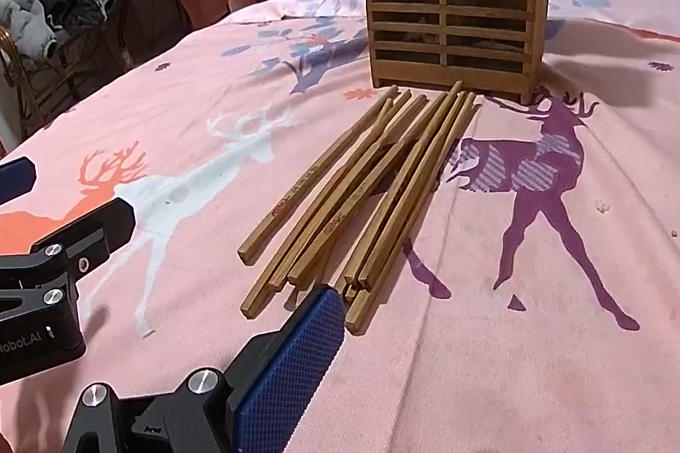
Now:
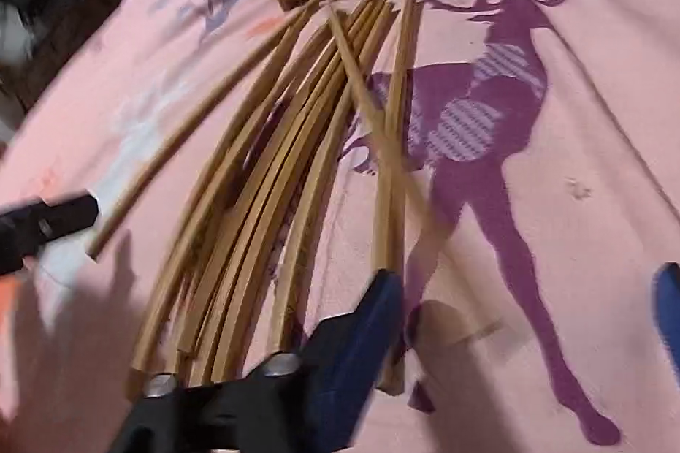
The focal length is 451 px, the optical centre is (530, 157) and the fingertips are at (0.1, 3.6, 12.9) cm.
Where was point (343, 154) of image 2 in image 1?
[450, 178]
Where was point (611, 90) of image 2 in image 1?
[624, 164]
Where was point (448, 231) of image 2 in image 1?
[528, 222]
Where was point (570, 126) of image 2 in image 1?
[599, 179]
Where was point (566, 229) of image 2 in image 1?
[599, 226]
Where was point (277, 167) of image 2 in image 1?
[400, 180]
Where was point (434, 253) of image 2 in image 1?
[520, 232]
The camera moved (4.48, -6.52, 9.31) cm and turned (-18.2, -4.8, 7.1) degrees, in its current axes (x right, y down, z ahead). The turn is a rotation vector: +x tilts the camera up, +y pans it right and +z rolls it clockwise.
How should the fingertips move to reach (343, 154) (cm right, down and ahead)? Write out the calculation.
Match in image 1: (450, 178)
Lens distortion: too large to triangulate
Depth ≈ 16.6 cm
Right of the camera ≈ -7.3 cm
Down from the camera ≈ -0.1 cm
From the fingertips = (right, down, depth) - fingertips = (-7.3, -0.1, 16.6) - (0.1, 3.6, 12.9) = (-7.4, -3.7, 3.7) cm
Is that point where the fingertips would close? no
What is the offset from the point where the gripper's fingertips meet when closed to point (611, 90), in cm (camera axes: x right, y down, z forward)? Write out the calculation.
Match in image 1: (624, 164)
Lens distortion: small
Corrected for the turn = (624, 164) rotated by (18.2, 4.8, -7.1) degrees = (661, 0)
Shift in y = 0 - 90 = -90 px
Pixels from centre = 0 - 157 = -157 px
Depth = (focal length × move down - pixels from centre × move ahead) / shift = (451 × (-6.52) - (-157) × 9.31) / (-90) = (-2940.52 - (-1461.67)) / (-90) = -1478.85 / (-90) = 16.4 cm
Right of the camera = (x - centre x) × depth / focal length = (611 - 530) × 16.4 / 451 = 2.9 cm
Down from the camera = (y - centre y) × depth / focal length = (90 - 157) × 16.4 / 451 = -2.4 cm
From the fingertips = (right, down, depth) - fingertips = (2.9, -2.4, 16.4) - (0.1, 3.6, 12.9) = (2.8, -6.0, 3.5) cm
Is that point where the fingertips would close? no
